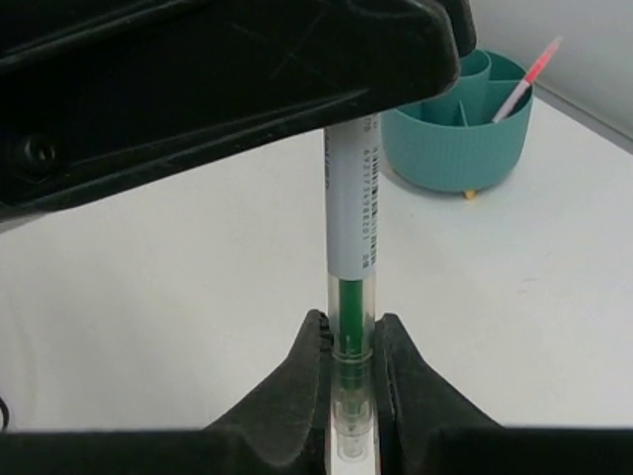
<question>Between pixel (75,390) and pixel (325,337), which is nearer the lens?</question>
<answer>pixel (325,337)</answer>
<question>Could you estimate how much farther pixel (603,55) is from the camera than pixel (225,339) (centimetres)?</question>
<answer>19.2</answer>
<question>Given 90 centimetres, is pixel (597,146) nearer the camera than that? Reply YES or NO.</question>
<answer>YES</answer>
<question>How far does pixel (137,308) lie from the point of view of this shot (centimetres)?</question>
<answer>53.0</answer>
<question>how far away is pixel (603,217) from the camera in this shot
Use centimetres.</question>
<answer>55.4</answer>
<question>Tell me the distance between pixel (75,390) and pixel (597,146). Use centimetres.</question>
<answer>56.2</answer>
